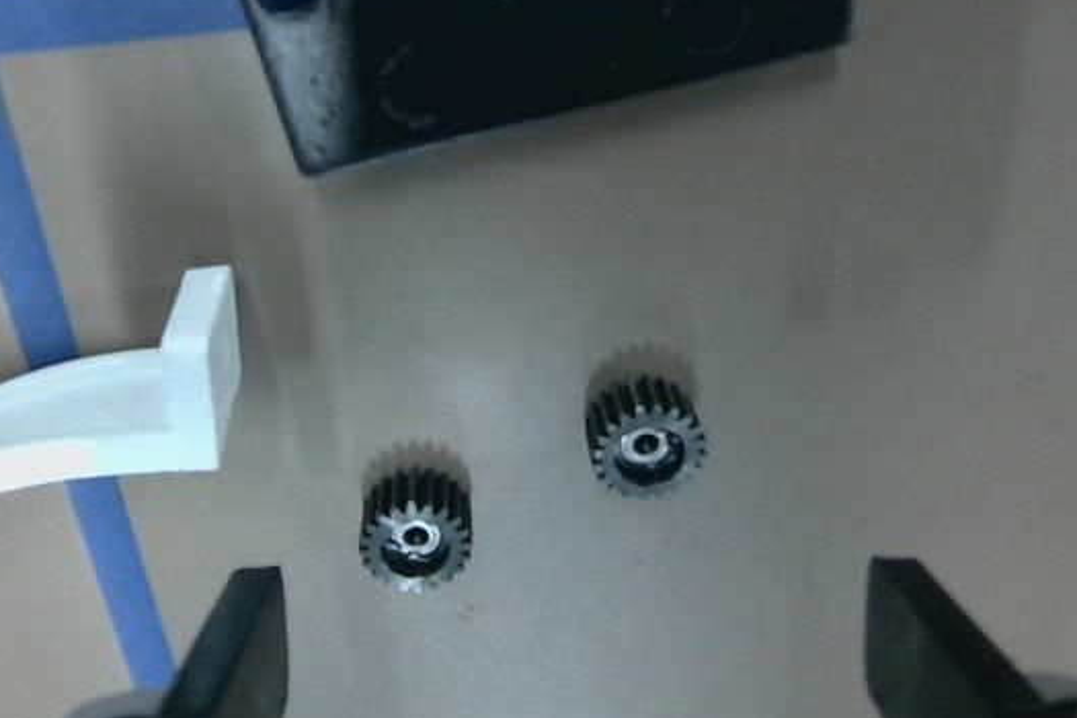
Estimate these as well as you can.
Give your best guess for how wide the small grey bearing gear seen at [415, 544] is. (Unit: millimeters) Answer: To fit around the small grey bearing gear seen at [415, 544], the fingers should spread 21 millimeters.
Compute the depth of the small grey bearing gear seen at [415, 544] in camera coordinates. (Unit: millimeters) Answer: In this image, the depth of the small grey bearing gear seen at [415, 544] is roughly 190 millimeters.
